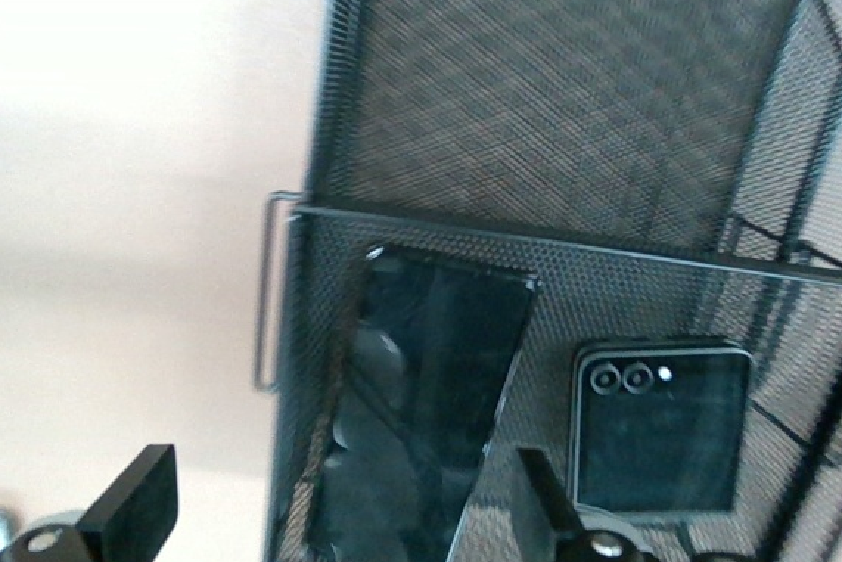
Check whether the black flip phone seen at (659, 429) measures more than 0.05 meters from side to side.
Options: No | Yes
-> Yes
How much distance separates the camera from the black flip phone seen at (659, 429)?
Options: 0.24 meters | 0.39 meters
-> 0.24 meters
Report the depth value at the slab phone seen at (413, 416).
Options: 0.86 meters | 0.47 meters | 0.25 meters
-> 0.25 meters
